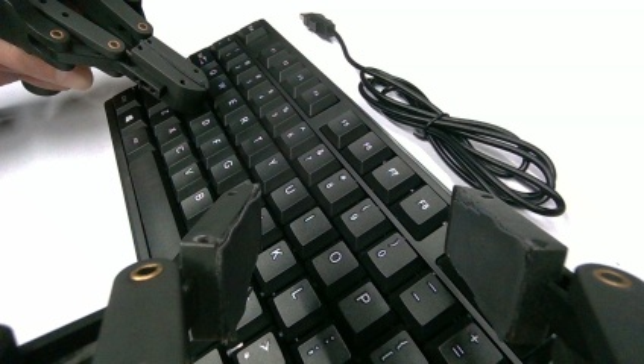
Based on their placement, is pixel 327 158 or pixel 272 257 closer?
pixel 272 257

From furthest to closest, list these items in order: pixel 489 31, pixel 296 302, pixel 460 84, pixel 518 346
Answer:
1. pixel 489 31
2. pixel 460 84
3. pixel 296 302
4. pixel 518 346

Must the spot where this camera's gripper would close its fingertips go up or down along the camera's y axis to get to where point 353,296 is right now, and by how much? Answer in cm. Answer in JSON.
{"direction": "down", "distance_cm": 3.3}

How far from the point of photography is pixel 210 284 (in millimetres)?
65

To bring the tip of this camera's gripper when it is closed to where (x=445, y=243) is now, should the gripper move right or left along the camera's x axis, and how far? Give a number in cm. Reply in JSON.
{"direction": "right", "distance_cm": 3.6}

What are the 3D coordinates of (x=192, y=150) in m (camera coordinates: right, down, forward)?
(-0.070, -0.017, 0.177)

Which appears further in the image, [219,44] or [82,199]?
[219,44]

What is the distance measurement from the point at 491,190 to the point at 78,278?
0.20m

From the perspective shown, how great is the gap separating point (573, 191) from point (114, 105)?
265 mm

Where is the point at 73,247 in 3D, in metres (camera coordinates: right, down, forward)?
(-0.133, 0.036, 0.176)

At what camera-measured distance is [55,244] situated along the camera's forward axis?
180 mm

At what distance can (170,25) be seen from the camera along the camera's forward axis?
305 millimetres

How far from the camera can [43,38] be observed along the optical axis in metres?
0.15

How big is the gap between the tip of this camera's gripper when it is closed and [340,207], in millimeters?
26

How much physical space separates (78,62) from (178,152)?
67 millimetres

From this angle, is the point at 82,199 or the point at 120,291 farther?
the point at 82,199

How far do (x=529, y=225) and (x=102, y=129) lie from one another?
0.849 feet

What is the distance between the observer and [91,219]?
0.18 m

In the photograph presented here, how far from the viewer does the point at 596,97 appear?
0.17 meters

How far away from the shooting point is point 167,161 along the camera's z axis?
17.5cm

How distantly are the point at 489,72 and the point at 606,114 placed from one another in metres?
0.06

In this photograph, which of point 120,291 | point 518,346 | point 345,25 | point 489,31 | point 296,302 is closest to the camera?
point 120,291

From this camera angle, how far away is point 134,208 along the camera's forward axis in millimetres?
165

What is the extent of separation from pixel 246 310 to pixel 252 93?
0.402 feet

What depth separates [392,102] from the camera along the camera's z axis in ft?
0.59

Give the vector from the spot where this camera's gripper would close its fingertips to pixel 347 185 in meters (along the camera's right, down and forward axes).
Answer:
(0.002, -0.005, 0.028)

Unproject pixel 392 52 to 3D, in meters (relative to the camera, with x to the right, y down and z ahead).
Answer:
(0.048, -0.088, 0.223)
